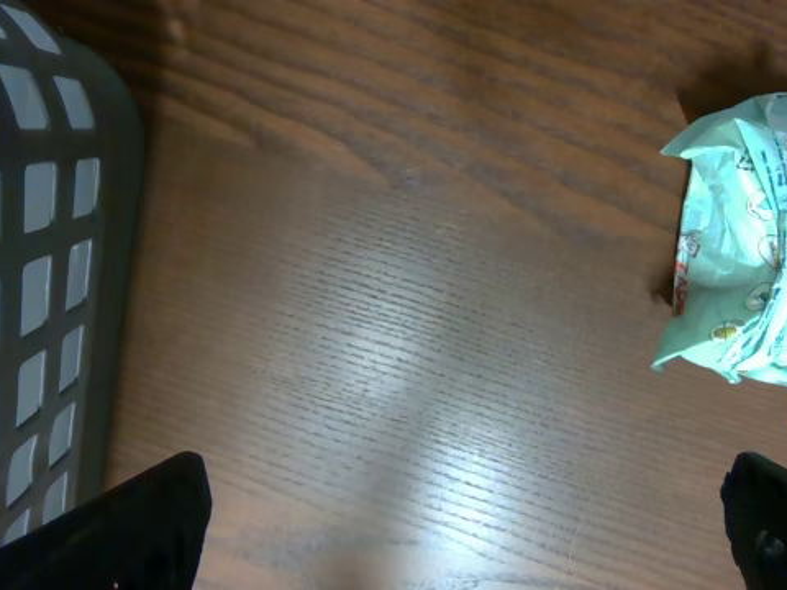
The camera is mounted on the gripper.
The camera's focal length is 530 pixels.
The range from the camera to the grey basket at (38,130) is 16 centimeters.
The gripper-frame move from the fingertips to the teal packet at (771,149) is 11 centimeters to the right, 4 centimeters up and 12 centimeters forward.
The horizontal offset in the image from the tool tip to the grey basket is 13 centimeters to the left.
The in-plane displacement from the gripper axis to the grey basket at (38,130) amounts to 13 centimeters to the left and 5 centimeters up.
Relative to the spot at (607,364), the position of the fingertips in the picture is lower.
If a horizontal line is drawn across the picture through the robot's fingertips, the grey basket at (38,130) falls above it.
